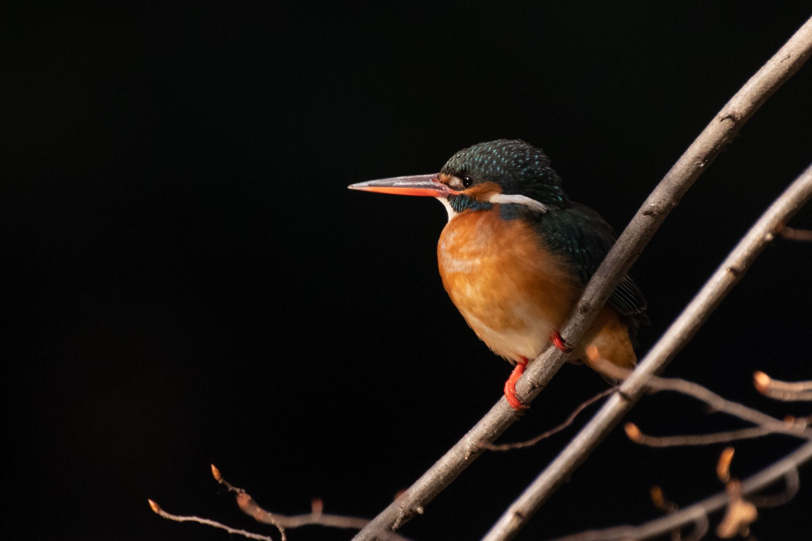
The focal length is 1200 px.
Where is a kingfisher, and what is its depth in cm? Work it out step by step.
Position in the image: (521, 256)
Endpoints: (448, 161), (621, 366)
Span in pixels = sqrt((621 - 448)^2 + (366 - 161)^2) = 268 px
Real span: about 8.3 cm
Depth = focal length * real span / span in pixels = 1200 * 8.3 / 268 = 37.2 cm
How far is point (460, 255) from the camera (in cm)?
37.4
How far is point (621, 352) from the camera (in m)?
0.389
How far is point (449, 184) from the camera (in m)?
0.389
